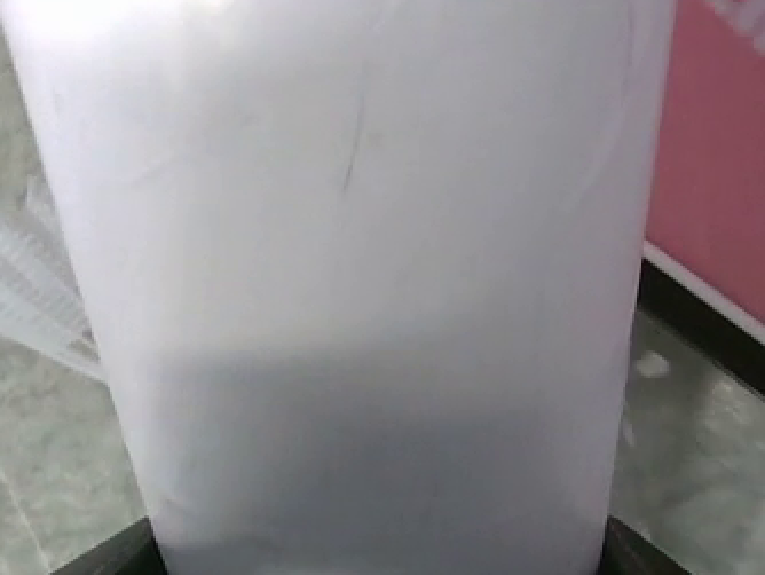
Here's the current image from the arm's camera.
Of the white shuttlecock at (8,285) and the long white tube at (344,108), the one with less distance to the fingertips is the long white tube.
